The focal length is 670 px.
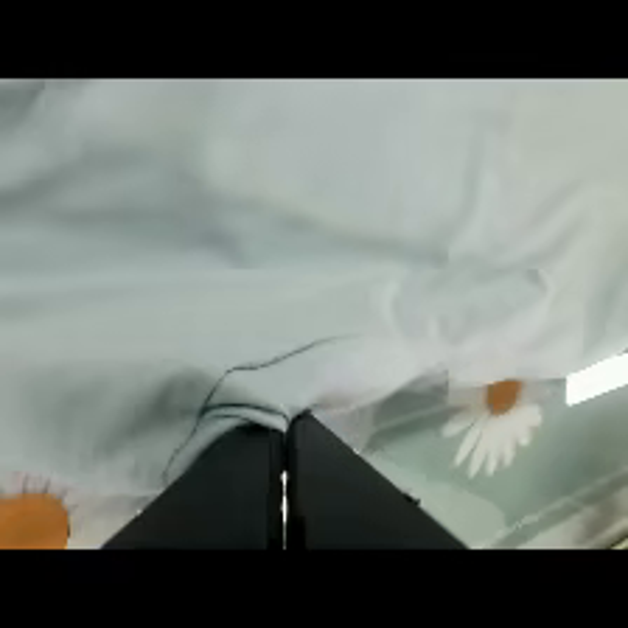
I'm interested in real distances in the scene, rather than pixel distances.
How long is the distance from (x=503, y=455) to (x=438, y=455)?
68 mm

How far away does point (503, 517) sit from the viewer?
1.573 feet

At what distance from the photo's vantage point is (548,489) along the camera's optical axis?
51.0 cm

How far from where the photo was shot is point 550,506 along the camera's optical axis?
0.52m

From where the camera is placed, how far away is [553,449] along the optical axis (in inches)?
19.82

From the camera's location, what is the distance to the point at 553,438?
500mm

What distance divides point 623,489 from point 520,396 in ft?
0.66

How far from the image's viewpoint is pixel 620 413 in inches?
21.83

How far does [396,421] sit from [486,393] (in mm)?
81

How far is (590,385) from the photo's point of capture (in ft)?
1.69

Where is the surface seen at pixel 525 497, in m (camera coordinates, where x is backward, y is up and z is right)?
(-0.493, -0.127, 0.171)

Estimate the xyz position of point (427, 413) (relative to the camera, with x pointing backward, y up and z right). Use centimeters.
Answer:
(-40.9, -5.4, 8.2)

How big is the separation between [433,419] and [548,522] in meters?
0.18

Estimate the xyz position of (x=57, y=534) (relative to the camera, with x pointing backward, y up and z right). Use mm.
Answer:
(-277, -86, -97)

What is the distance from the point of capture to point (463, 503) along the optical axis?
1.473 ft

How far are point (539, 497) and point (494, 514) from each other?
0.05 metres

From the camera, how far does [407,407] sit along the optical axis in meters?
0.40
